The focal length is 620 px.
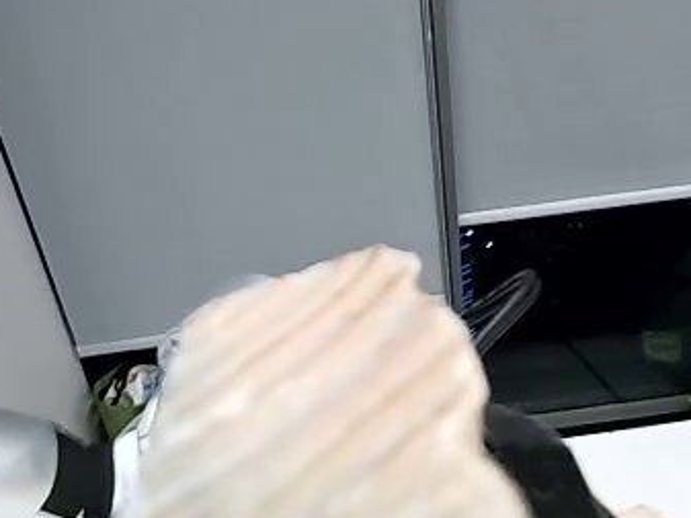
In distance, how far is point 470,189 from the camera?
147.3cm

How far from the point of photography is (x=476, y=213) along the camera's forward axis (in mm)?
1492

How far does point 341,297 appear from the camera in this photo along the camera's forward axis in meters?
0.08

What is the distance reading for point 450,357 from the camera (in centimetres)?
7.0

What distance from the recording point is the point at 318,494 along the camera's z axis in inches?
2.48
